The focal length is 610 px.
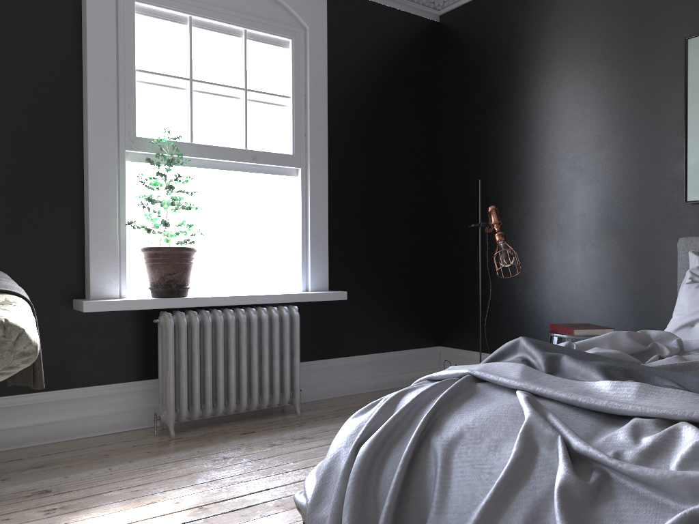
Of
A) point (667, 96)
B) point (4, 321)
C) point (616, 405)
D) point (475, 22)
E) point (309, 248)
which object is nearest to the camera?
point (616, 405)

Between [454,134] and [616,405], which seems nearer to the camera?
[616,405]

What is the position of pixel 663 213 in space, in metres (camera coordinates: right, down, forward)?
(2.14, -0.41, 4.12)

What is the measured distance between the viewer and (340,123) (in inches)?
204

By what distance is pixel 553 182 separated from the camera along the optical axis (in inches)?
190

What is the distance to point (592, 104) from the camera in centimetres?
454

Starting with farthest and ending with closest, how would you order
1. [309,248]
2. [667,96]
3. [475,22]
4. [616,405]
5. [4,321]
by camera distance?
[475,22] → [309,248] → [667,96] → [4,321] → [616,405]

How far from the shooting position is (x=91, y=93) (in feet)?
12.7

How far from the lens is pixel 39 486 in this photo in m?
3.11

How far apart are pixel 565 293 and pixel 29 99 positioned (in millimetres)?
4027

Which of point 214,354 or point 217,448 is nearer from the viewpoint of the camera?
point 217,448

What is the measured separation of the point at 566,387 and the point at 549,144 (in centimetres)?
318

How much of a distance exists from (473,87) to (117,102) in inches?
122

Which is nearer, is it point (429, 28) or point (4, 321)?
point (4, 321)

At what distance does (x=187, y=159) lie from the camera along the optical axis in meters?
4.34

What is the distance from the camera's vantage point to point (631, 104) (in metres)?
4.29

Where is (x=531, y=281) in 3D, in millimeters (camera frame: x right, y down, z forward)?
(1507, 61, 5012)

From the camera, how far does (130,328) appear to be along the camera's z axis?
418 centimetres

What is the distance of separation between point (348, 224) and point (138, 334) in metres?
1.98

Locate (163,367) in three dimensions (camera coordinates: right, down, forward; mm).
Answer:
(-1240, 622, 4034)

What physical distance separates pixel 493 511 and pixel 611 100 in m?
3.64

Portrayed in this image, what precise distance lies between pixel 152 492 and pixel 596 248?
3455mm

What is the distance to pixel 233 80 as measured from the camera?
14.8 feet
